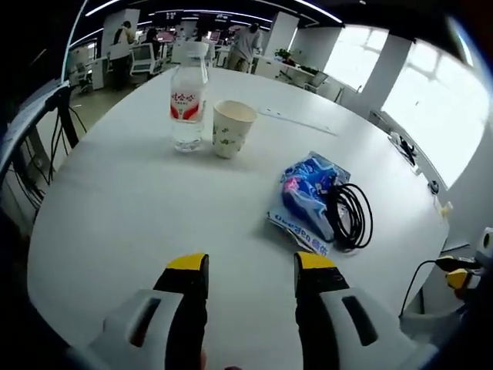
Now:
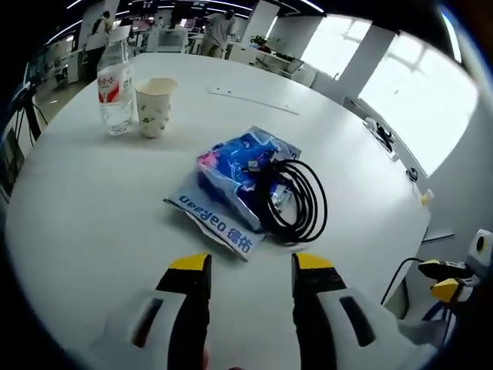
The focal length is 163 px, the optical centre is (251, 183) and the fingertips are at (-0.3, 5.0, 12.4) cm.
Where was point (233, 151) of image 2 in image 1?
[304, 175]
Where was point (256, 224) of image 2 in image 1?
[329, 235]
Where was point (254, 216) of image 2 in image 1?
[331, 229]
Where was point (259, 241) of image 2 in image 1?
[330, 248]
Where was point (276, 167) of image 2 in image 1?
[339, 190]
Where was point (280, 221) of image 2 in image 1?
[344, 233]
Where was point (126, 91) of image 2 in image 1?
[203, 110]
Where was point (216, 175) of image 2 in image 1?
[303, 197]
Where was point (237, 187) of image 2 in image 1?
[323, 208]
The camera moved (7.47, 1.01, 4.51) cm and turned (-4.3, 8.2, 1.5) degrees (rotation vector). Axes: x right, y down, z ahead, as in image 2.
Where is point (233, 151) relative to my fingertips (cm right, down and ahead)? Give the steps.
Match in image 1: (304, 175)
Lens distortion: too large to triangulate
Estimated depth ≈ 21.3 cm
Right of the camera = (x − centre x) × depth ÷ focal length = (233 − 251) × 21.3 ÷ 163 = -2.4 cm
Down from the camera = (y − centre y) × depth ÷ focal length = (151 − 183) × 21.3 ÷ 163 = -4.2 cm
Offset = (right, down, depth) − fingertips = (-2.4, -4.2, 21.3) − (-0.3, 5.0, 12.4) = (-2.1, -9.2, 8.9) cm
Would the fingertips close on that exact spot? no
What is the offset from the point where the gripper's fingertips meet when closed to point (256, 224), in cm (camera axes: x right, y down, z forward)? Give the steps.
Match in image 1: (329, 235)
Lens distortion: too large to triangulate
Estimated depth ≈ 17.1 cm
Right of the camera = (x − centre x) × depth ÷ focal length = (256 − 251) × 17.1 ÷ 163 = 0.5 cm
Down from the camera = (y − centre y) × depth ÷ focal length = (224 − 183) × 17.1 ÷ 163 = 4.3 cm
Offset = (right, down, depth) − fingertips = (0.5, 4.3, 17.1) − (-0.3, 5.0, 12.4) = (0.8, -0.7, 4.7) cm
Would the fingertips close on that exact spot? no
